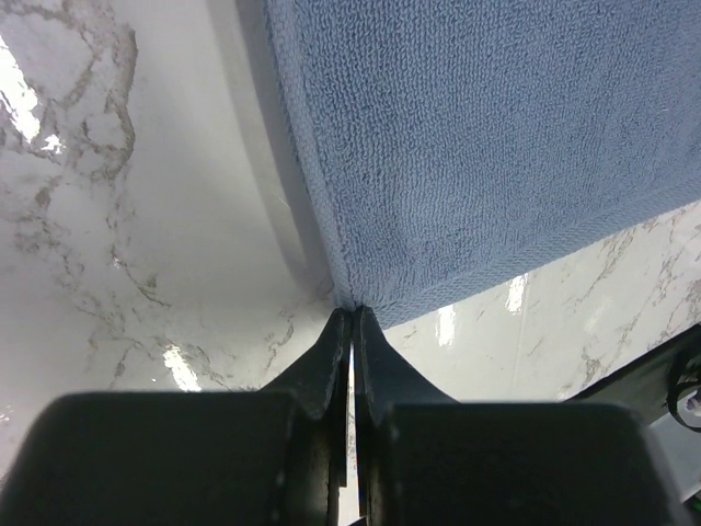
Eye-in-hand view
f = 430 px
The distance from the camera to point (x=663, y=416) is 40.3cm.
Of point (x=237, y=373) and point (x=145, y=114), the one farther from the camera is point (x=237, y=373).
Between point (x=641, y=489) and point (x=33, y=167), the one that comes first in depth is point (x=641, y=489).
